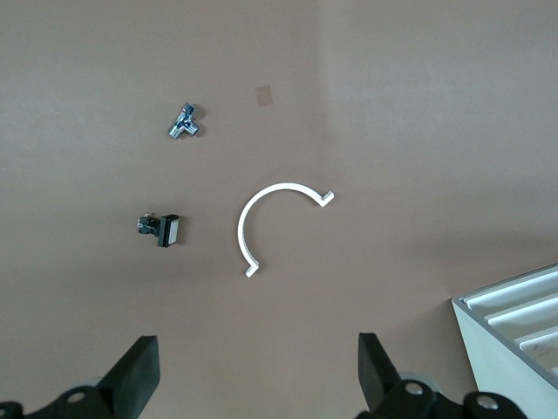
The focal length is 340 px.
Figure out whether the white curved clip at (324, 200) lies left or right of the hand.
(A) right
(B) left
(A)
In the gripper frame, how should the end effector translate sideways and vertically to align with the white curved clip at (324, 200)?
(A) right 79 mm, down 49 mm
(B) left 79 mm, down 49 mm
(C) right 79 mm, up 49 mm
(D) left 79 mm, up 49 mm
(C)
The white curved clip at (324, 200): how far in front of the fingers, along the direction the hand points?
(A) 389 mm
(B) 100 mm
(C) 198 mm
(A)
